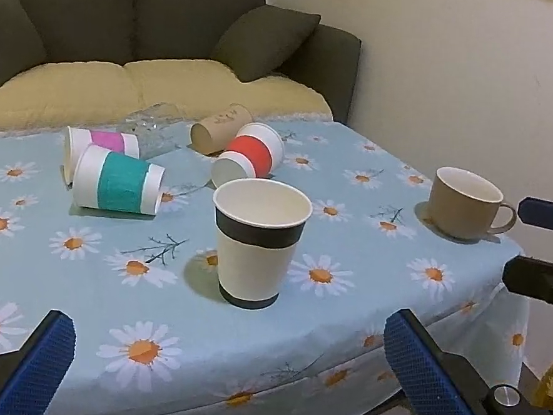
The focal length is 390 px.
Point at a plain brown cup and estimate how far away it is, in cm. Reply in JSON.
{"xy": [221, 129], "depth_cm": 56.8}
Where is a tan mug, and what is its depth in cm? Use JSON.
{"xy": [468, 206], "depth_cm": 40.5}
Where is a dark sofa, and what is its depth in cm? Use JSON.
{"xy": [131, 52], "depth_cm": 133.7}
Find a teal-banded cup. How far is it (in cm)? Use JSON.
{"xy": [117, 182], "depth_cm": 38.8}
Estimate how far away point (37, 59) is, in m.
1.10
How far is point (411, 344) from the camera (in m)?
0.09
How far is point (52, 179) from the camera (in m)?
0.47
